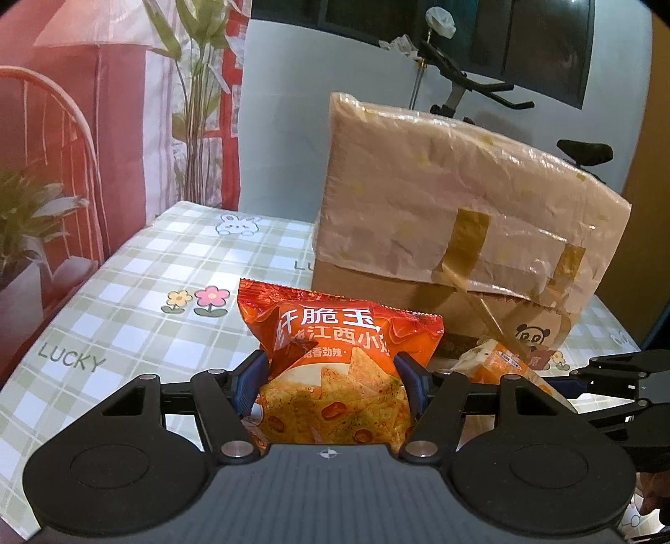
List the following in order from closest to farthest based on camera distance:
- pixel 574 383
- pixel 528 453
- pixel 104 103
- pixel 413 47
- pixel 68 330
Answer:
pixel 528 453 < pixel 574 383 < pixel 68 330 < pixel 104 103 < pixel 413 47

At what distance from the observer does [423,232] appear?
0.771 feet

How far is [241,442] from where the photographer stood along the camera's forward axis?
61 mm

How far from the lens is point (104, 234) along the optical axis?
0.39 m

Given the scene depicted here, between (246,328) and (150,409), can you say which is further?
(246,328)

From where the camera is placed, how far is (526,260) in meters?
0.23

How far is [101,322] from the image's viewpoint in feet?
0.90

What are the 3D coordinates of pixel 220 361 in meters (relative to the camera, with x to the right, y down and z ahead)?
(-0.102, 0.072, 0.271)

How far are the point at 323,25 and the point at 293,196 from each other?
0.82m

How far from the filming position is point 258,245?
0.45 meters

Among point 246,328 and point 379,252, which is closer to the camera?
point 379,252

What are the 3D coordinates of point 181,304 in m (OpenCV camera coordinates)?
(-0.167, 0.023, 0.322)

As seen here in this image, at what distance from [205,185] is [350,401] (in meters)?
0.69

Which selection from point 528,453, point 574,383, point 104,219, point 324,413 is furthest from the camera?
point 104,219

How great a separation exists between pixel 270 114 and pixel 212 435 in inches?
47.95

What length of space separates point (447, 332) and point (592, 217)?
0.18 metres

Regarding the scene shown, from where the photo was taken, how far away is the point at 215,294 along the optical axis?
34.5 centimetres

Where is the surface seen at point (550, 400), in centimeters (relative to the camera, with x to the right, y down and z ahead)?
(6.5, 3.5, 7.1)

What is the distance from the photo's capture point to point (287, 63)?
0.97m

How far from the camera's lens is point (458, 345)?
11.71 inches

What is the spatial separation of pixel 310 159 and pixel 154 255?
1050 mm

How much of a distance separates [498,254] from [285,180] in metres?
1.17

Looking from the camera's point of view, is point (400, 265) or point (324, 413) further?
point (400, 265)
